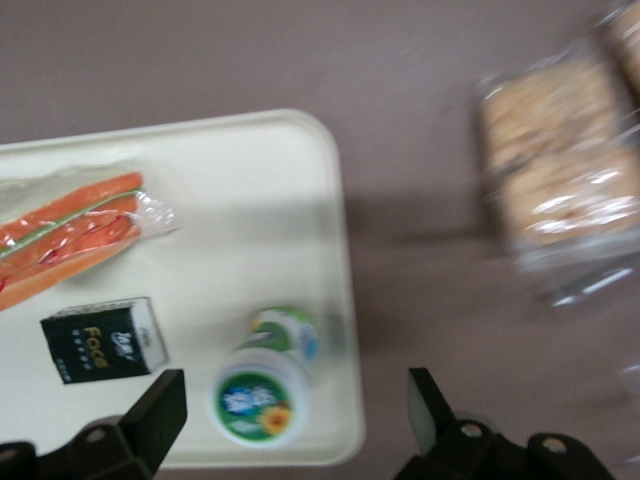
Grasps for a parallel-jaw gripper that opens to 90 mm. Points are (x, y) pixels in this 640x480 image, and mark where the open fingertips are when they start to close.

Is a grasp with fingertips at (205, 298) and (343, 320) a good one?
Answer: No

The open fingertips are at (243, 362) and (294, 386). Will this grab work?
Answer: No

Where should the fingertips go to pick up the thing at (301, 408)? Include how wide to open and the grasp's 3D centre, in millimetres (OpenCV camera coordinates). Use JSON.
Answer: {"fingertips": [[208, 349], [328, 399]], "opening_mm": 70, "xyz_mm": [-30, 72, 207]}

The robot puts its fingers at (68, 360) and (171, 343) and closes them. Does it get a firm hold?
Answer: Yes

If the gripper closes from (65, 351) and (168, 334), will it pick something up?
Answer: Yes

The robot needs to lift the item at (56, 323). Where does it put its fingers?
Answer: [[54, 300], [163, 322]]

